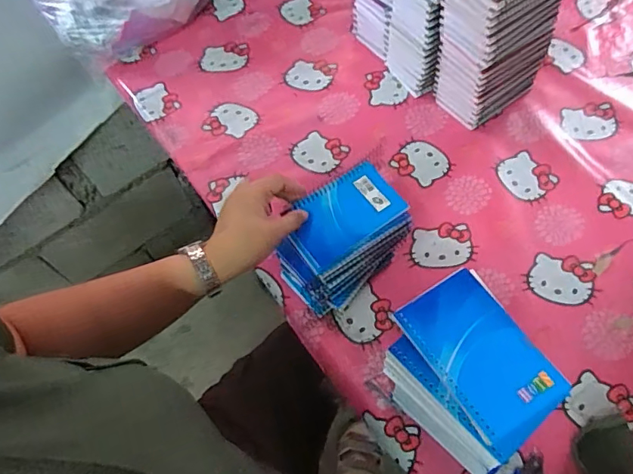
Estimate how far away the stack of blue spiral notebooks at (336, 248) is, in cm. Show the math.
Endpoints: (288, 281), (393, 187)
Physical size ≈ 17.6 cm
Size in the image = sqrt((393 - 288)^2 + (281 - 187)^2) = 141 px
Focal length ≈ 480 px
Depth = focal length * physical size / size in the image = 480 * 17.6 / 141 = 59.9 cm
